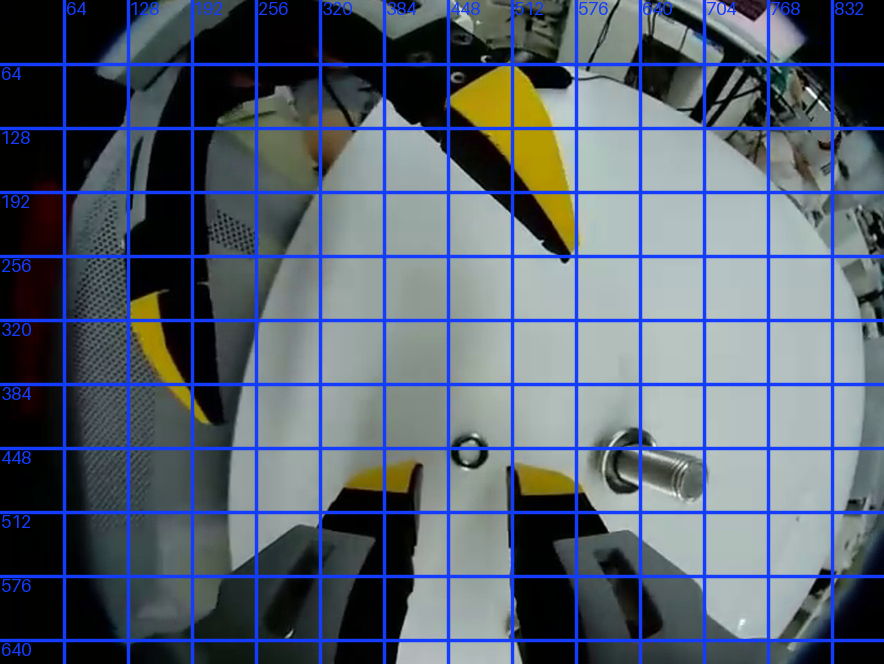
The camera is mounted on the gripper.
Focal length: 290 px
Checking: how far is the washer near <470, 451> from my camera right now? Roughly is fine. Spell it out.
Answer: Six inches.
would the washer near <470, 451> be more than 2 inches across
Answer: Nope.
